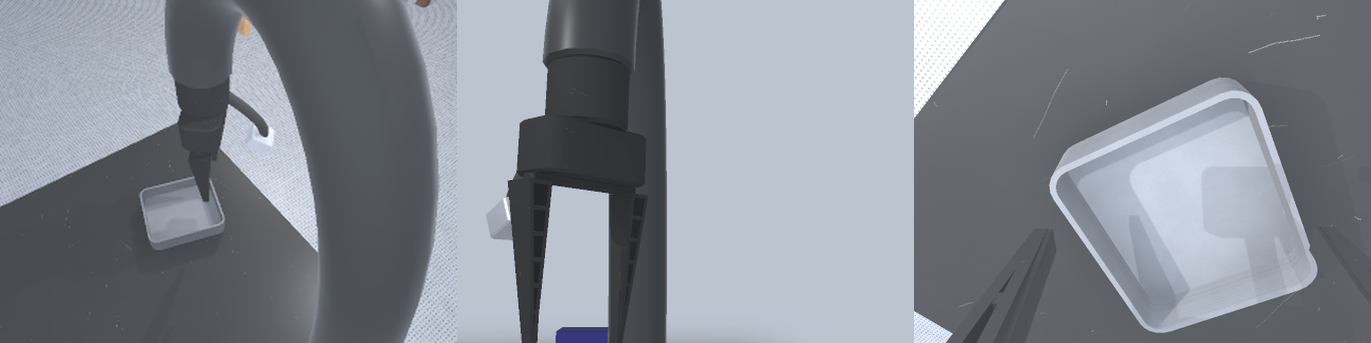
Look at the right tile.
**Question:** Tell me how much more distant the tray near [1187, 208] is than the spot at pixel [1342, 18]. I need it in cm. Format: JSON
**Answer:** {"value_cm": 4.7}

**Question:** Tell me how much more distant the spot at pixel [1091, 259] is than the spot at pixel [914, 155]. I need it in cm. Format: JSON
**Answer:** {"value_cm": 3.3}

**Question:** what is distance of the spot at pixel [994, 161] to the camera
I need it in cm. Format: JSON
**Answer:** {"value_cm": 21.1}

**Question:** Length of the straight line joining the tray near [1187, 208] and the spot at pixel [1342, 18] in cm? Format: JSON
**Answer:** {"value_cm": 12.9}

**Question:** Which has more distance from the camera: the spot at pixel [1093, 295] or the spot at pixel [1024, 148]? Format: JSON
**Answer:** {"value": "spot at pixel [1093, 295]"}

